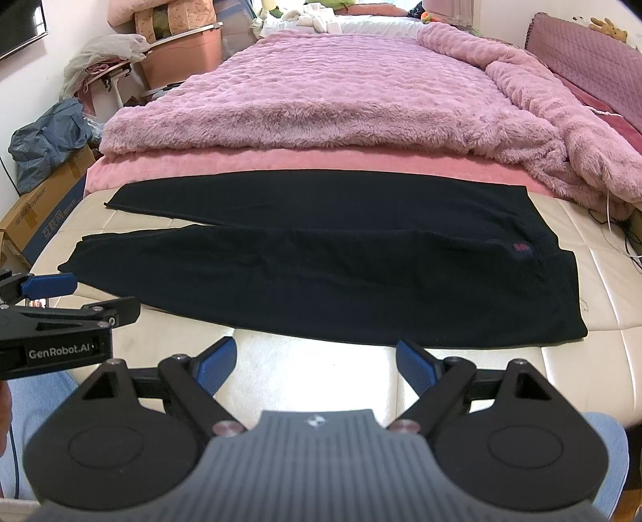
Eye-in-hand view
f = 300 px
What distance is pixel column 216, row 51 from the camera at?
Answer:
Somewhere near 1653 millimetres.
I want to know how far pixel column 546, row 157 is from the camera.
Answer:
Pixel column 546, row 157 sits about 492 millimetres away.
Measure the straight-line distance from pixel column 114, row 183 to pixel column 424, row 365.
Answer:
I get 865 millimetres.
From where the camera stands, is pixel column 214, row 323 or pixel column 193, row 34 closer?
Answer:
Pixel column 214, row 323 is nearer.
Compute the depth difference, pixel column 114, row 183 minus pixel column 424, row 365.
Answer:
Looks like 564 millimetres.
